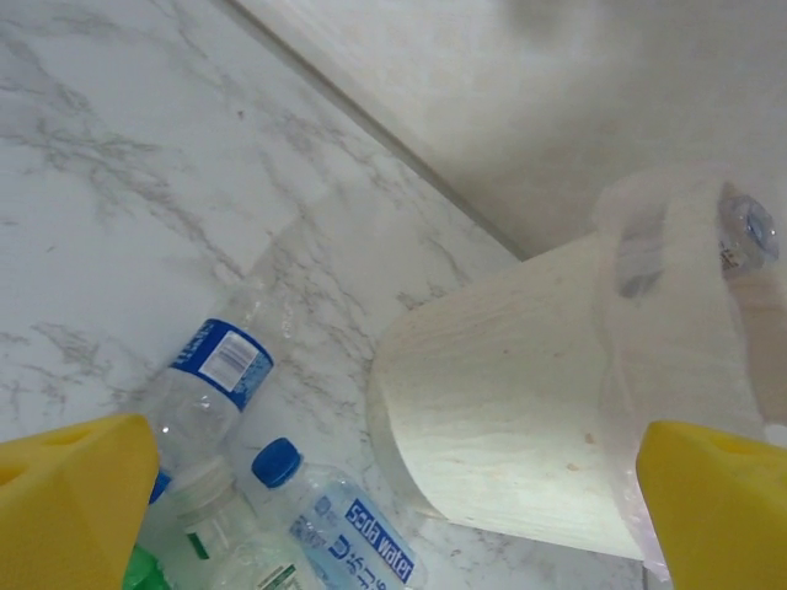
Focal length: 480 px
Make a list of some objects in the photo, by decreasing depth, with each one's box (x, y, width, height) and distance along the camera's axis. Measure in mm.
1. clear plastic bottle: [252, 439, 173, 151], 330 mm
2. white trash bin: [368, 165, 419, 402], 310 mm
3. clear plastic bottle: [168, 456, 157, 134], 293 mm
4. clear plastic bottle: [139, 277, 154, 225], 290 mm
5. clear plastic bag: [594, 165, 184, 414], 243 mm

